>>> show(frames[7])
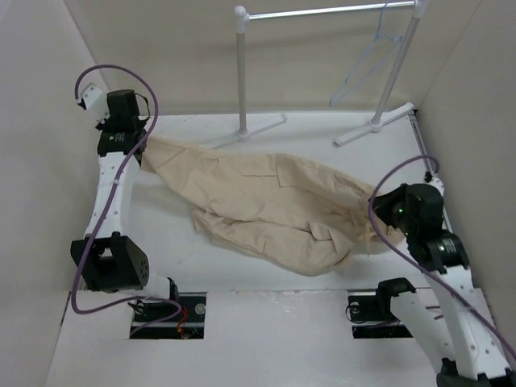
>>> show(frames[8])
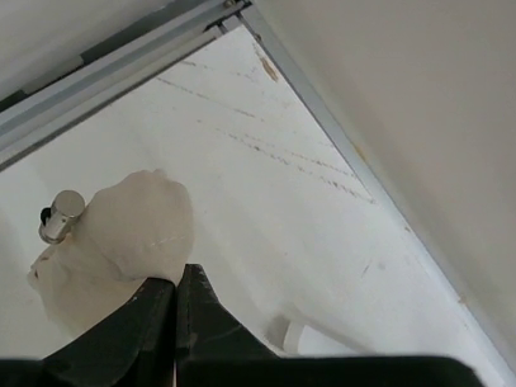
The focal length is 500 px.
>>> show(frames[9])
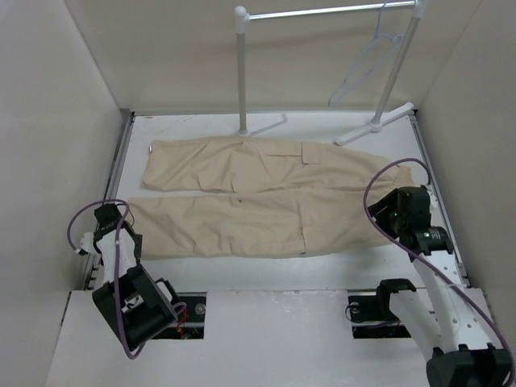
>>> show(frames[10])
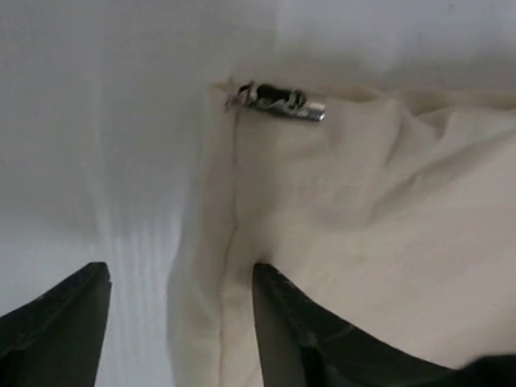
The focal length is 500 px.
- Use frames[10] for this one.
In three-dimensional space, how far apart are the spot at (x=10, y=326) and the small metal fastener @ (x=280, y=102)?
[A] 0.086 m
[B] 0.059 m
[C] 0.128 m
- A
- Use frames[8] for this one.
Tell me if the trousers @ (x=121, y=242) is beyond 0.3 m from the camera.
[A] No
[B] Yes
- A
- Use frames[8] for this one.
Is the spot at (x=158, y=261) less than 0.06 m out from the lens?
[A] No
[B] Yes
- A
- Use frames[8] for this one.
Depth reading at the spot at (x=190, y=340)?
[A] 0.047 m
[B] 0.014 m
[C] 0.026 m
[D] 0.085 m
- D
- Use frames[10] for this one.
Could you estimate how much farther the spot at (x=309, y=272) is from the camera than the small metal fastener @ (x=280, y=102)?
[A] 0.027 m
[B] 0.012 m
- A
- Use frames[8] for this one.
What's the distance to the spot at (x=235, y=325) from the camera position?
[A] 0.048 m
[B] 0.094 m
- B
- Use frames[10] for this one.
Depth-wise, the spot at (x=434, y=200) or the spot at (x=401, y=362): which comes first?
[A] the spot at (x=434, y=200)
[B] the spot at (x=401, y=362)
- B
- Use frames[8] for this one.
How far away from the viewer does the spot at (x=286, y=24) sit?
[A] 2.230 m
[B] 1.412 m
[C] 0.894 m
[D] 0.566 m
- D
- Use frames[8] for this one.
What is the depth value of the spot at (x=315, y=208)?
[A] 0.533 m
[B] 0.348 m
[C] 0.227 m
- A
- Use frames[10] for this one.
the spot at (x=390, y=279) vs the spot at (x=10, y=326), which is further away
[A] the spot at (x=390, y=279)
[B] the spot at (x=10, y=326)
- A
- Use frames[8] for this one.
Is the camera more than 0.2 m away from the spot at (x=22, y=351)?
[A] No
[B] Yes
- B
